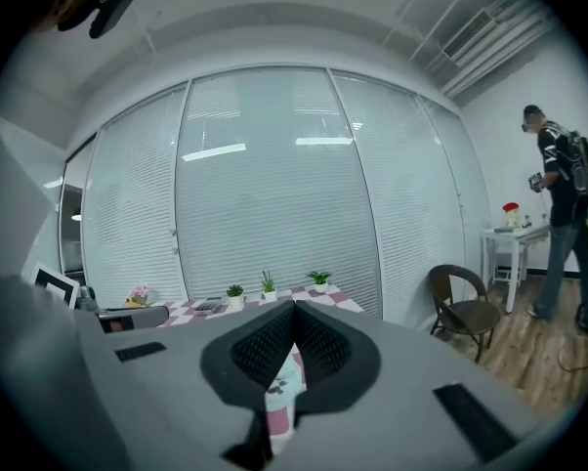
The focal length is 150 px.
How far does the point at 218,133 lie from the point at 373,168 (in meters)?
0.938

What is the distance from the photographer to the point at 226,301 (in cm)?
62.3

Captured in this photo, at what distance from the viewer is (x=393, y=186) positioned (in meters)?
0.773

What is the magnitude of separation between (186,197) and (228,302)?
58.2 centimetres

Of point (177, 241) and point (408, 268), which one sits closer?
point (177, 241)

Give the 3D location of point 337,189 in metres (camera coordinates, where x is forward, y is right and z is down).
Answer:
(0.744, 0.231, -0.247)

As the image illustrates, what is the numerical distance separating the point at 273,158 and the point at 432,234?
1155mm

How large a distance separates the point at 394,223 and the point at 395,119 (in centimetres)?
82.8

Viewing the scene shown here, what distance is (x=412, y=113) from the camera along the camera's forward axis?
82.4 centimetres

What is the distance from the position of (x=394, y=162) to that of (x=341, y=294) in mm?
875

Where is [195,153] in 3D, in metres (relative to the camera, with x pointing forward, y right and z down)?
(0.687, -0.563, -0.459)

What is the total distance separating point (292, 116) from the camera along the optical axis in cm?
73.2

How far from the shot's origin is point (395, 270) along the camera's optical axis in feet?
2.511

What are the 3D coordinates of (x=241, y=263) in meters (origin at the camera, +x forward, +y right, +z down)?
(0.704, -0.258, 0.138)

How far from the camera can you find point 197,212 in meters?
0.690

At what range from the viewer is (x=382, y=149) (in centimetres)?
77.5

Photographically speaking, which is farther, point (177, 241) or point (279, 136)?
point (279, 136)

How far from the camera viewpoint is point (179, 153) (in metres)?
0.672

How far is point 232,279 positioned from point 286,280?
0.886 feet

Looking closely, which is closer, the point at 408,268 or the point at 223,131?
the point at 223,131

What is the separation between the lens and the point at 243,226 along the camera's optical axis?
0.706 m
